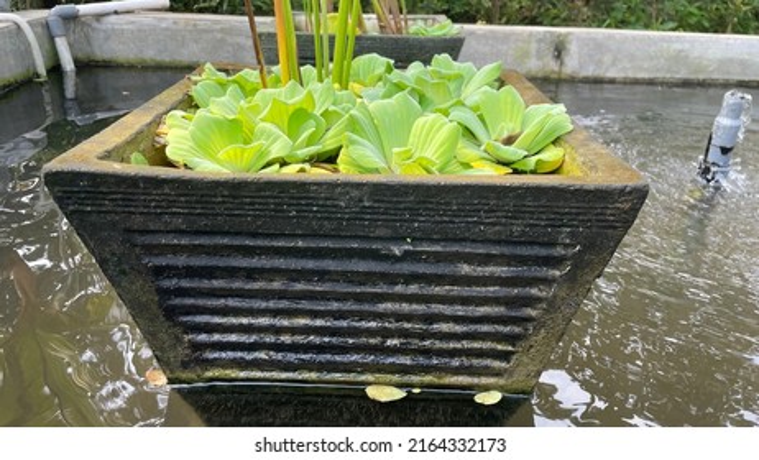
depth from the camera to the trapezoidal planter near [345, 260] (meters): 0.811
